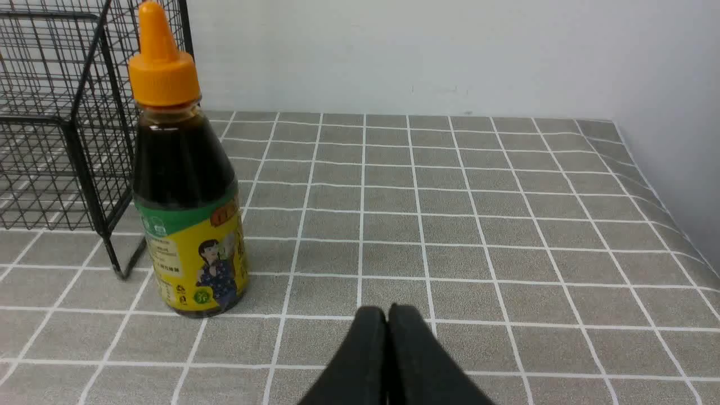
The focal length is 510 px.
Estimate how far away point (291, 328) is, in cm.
31.9
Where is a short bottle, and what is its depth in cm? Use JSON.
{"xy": [185, 208], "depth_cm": 27.0}
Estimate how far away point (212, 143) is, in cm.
27.2
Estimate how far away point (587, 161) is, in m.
0.521
